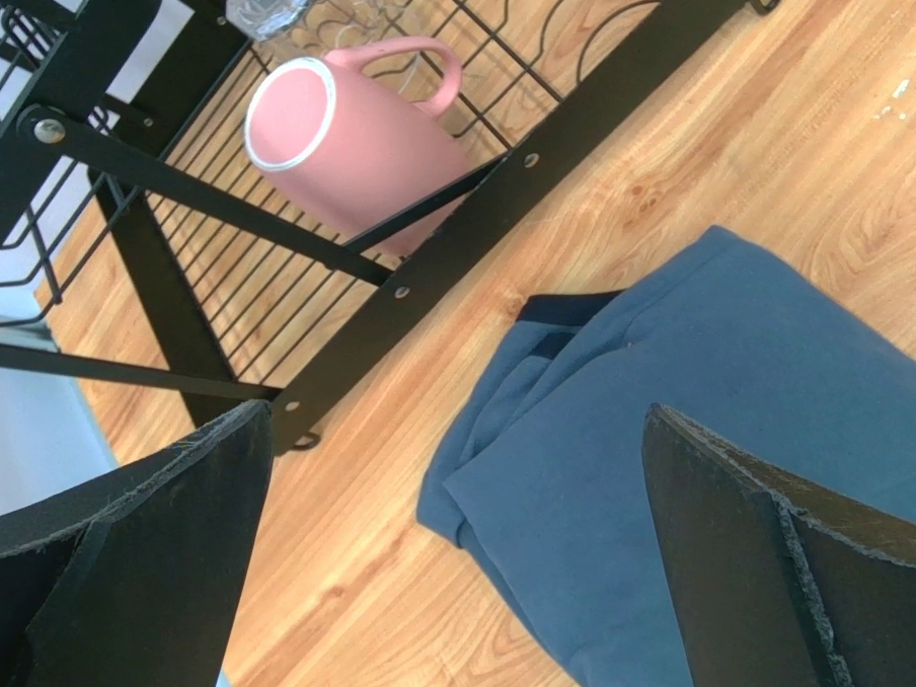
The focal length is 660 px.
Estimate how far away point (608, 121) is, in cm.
33.3
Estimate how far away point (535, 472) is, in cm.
32.6
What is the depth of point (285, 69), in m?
0.319
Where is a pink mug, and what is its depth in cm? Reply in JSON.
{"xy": [350, 146], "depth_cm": 31.1}
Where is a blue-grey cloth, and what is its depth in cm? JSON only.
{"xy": [722, 341], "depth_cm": 28.4}
